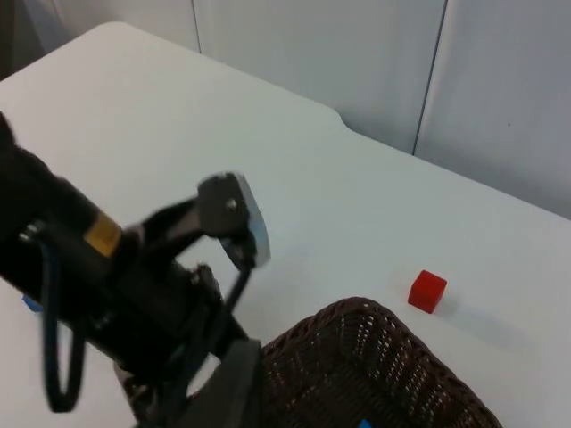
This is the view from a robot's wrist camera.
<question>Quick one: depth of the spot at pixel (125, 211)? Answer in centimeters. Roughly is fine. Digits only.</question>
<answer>69</answer>
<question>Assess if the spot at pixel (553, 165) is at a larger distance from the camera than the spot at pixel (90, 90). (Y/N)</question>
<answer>N.</answer>
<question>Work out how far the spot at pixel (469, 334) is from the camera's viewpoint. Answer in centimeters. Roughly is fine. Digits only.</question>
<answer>57</answer>
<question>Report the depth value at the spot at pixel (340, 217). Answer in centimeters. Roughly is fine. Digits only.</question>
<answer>68</answer>
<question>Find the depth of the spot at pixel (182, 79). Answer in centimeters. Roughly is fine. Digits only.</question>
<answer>88</answer>
